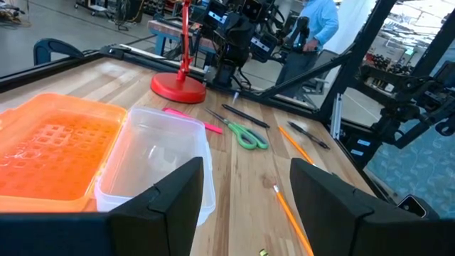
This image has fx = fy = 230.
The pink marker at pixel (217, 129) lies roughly 16.2 inches from the fingertips.
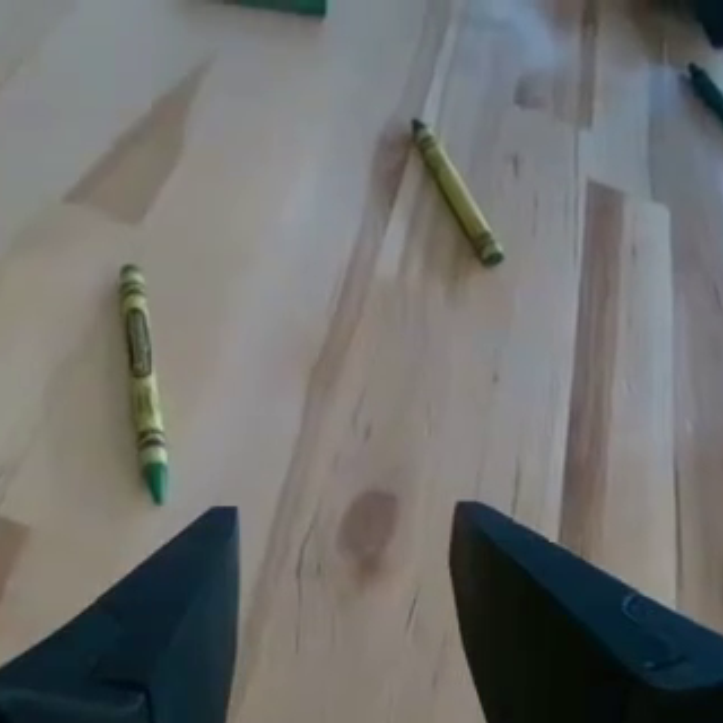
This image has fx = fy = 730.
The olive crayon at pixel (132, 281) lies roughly 6.9 inches from the fingertips.
